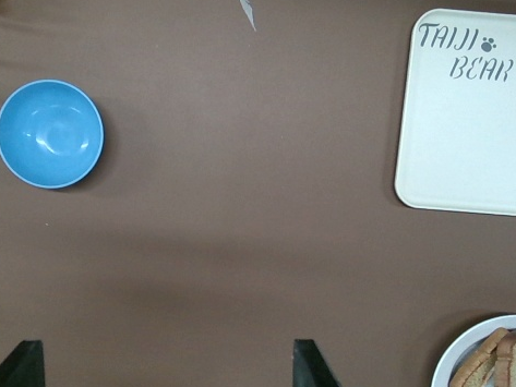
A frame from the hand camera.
the blue bowl_width (m) = 0.13
the white plate @ (470, 141) distance from viewpoint (m) = 0.57
sensor-to-blue bowl distance (m) = 0.55
